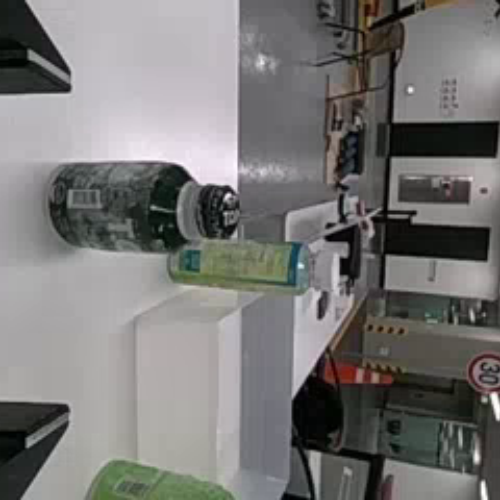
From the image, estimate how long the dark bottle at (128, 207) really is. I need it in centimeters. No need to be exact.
Approximately 14 centimeters.
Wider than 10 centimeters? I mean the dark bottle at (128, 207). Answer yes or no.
no
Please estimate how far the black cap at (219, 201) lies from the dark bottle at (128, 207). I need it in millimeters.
It comes to 62 millimeters.
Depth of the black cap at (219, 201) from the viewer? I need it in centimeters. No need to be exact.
Somewhere near 30 centimeters.
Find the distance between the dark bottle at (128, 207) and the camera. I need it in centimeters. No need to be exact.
Somewhere near 30 centimeters.
